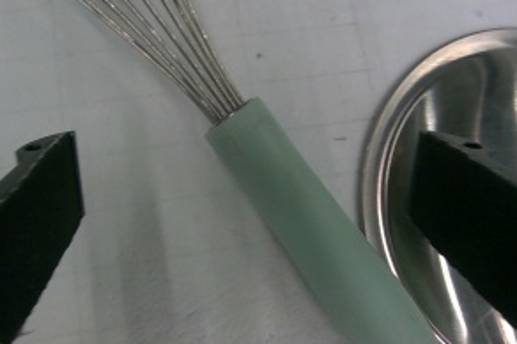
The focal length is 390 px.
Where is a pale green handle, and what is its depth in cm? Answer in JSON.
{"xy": [367, 302], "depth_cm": 11.7}
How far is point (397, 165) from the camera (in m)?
0.143
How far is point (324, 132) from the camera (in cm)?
14.7
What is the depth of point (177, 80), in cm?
14.6
